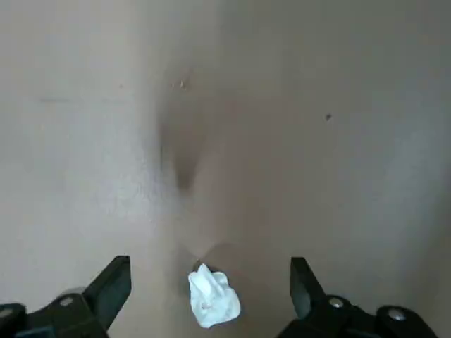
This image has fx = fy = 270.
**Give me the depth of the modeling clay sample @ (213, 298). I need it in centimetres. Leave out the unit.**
20.7

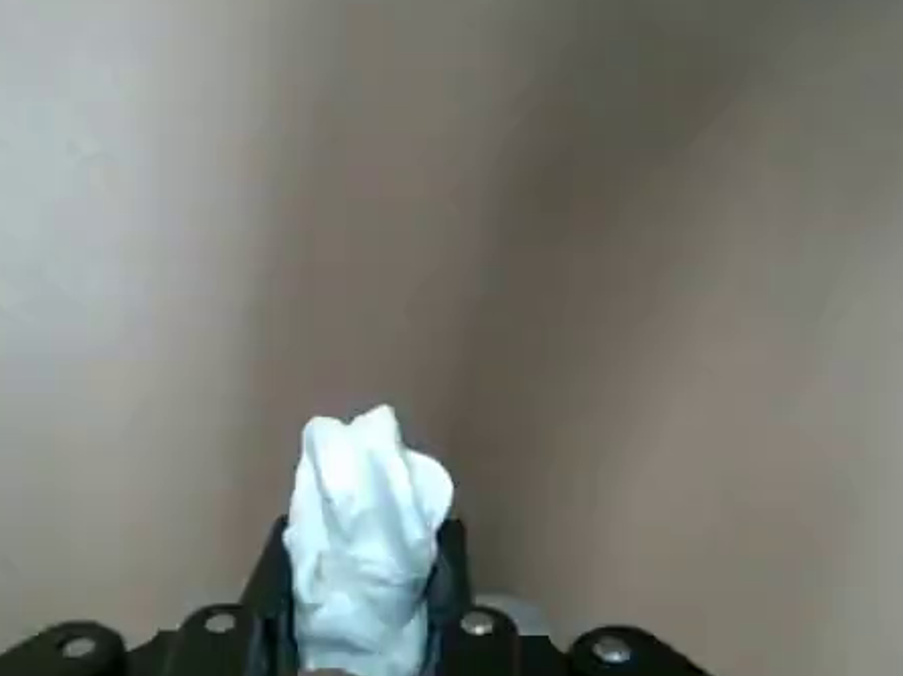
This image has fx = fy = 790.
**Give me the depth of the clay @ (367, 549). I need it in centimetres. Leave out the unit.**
13.9

